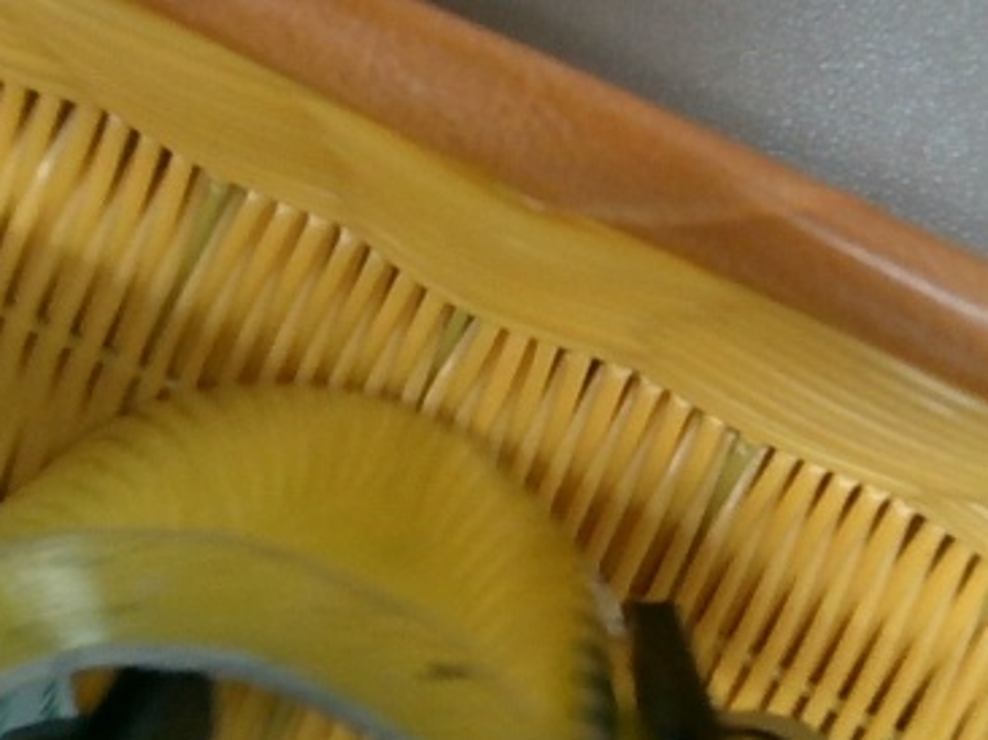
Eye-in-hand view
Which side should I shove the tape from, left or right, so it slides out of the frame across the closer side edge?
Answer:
Right.
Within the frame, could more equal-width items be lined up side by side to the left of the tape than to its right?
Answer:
No.
